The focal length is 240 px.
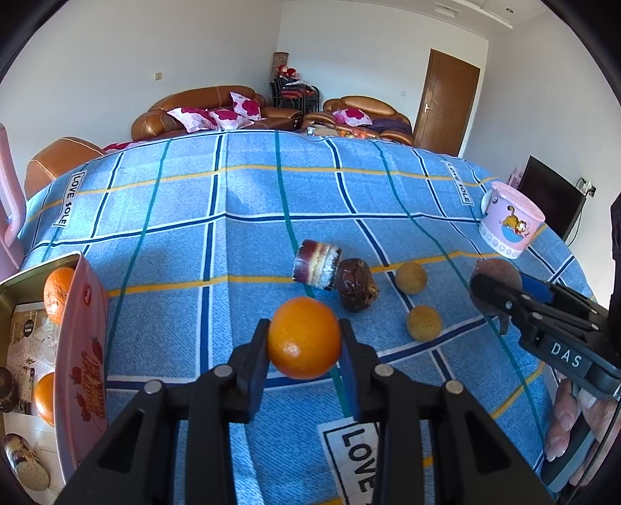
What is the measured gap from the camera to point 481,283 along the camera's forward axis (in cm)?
13.6

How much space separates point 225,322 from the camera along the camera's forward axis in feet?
0.479

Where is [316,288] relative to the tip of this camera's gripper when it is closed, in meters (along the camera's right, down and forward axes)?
(0.010, -0.018, 0.050)

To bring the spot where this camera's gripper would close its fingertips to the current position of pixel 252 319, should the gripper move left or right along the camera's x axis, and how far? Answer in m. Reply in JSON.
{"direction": "left", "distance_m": 0.033}

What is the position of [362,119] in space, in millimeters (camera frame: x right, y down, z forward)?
(786, -1953, 2684)

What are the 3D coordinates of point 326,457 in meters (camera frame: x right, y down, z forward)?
(0.012, 0.100, 0.093)

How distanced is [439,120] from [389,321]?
4.298 m

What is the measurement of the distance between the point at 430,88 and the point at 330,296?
14.078ft

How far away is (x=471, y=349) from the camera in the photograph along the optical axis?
144mm

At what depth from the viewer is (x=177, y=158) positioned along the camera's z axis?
9.93 inches

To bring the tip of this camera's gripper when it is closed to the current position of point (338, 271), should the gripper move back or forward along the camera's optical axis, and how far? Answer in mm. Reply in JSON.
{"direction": "forward", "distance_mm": 28}

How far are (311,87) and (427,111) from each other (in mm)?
1949

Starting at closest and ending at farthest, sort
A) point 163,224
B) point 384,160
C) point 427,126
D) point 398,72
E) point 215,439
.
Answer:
point 215,439 → point 163,224 → point 384,160 → point 398,72 → point 427,126

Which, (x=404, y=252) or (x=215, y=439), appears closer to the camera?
(x=215, y=439)

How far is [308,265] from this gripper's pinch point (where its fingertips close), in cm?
4.8

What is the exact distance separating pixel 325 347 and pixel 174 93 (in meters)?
2.927

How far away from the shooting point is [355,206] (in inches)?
10.59

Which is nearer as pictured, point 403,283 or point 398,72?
point 403,283

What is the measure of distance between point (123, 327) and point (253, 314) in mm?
101

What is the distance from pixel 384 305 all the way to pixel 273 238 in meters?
0.112

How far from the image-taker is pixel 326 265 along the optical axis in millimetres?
161

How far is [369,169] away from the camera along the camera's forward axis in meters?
0.303

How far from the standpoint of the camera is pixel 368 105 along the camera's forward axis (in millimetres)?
2860

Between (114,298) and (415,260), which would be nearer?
(114,298)

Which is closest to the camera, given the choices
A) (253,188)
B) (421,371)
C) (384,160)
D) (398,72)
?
(421,371)

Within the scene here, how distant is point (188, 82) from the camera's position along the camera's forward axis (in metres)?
1.873

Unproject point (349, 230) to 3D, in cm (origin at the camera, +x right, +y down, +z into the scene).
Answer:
(4.7, -3.6, 23.6)
